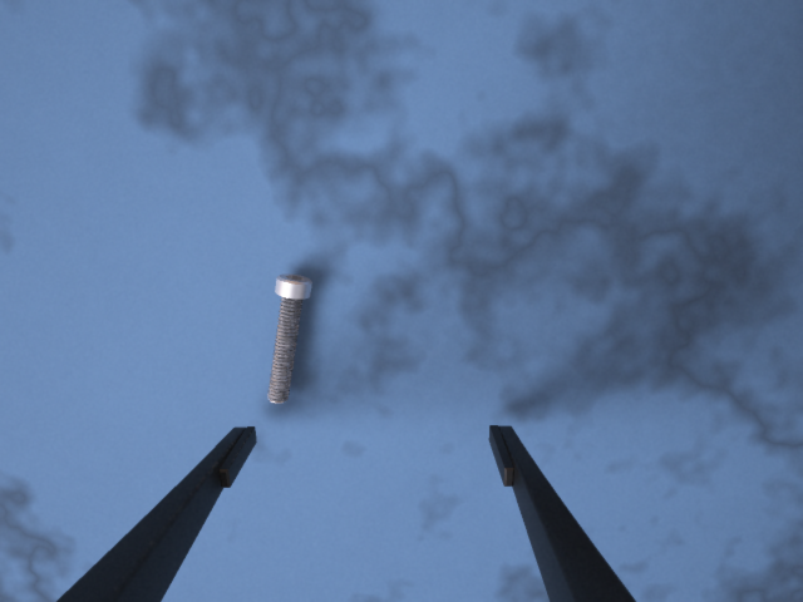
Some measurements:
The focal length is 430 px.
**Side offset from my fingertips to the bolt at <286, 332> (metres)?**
Left 0.023 m

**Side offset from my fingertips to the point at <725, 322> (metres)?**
Right 0.099 m

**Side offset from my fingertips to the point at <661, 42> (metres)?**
Right 0.071 m

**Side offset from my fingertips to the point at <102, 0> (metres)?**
Left 0.064 m

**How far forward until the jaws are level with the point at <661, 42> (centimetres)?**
0.9 cm

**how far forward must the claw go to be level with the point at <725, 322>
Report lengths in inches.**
0.3 in

